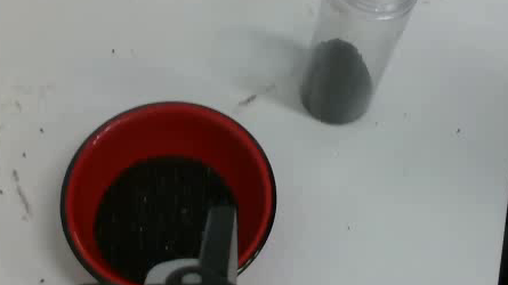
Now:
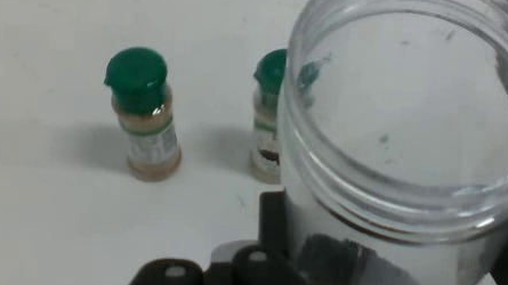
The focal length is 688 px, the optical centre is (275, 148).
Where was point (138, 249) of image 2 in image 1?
[233, 27]
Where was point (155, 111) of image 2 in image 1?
out of view
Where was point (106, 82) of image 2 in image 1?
out of view
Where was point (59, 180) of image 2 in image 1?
out of view
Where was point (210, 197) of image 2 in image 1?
[288, 4]
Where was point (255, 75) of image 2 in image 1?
out of view
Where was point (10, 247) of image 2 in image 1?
[146, 7]
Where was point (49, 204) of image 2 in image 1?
out of view
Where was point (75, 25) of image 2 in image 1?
out of view
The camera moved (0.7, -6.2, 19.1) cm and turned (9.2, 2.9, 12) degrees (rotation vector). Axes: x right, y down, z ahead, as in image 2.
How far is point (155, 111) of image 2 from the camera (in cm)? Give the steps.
In image 1: out of view, so can't triangulate
Estimated depth: about 42.8 cm
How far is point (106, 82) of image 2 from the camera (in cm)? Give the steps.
In image 1: out of view, so can't triangulate
Estimated depth: about 41.0 cm
